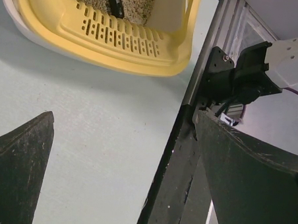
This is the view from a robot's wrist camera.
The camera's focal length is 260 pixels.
<question>hand lined up w/ the litter box at x=124, y=39 to within 0.05m?
a: Yes
b: No</question>
<answer>b</answer>
